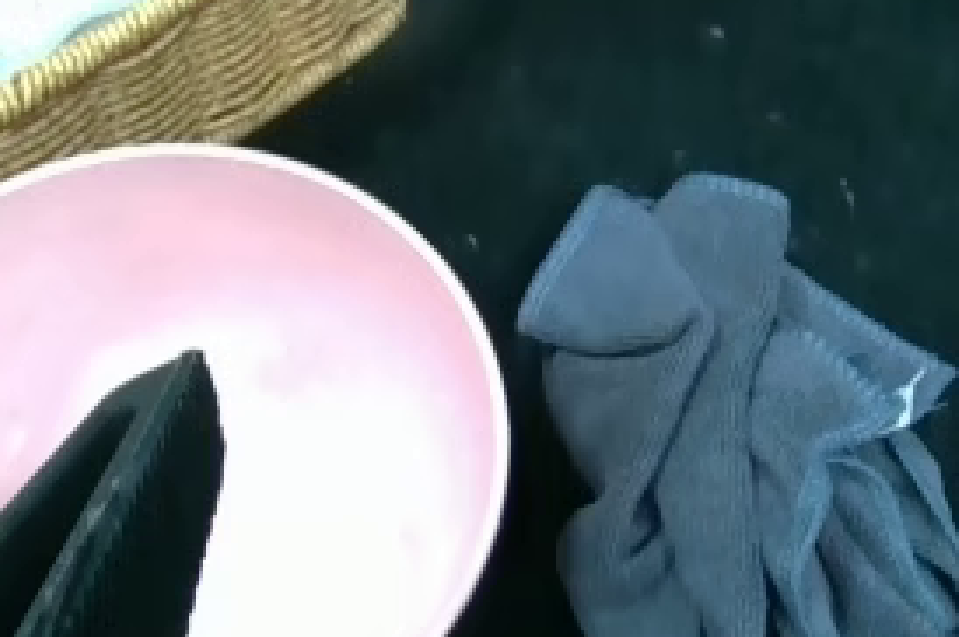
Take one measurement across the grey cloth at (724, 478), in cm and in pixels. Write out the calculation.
Real size ≈ 8.4 cm
Endpoints: (589, 503), (923, 443)
Apparent size = √((923 − 589)² + (503 − 443)²) = 339 px
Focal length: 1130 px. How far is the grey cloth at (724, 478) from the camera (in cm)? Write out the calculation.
Depth = focal length × real size ÷ apparent size = 1130 × 8.4 ÷ 339 = 28.0 cm
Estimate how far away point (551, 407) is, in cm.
30.0
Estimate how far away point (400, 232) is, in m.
0.261
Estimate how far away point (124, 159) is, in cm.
25.6
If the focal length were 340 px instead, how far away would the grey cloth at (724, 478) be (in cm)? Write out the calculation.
Depth = focal length × real size ÷ apparent size = 340 × 8.4 ÷ 339 = 8.4 cm
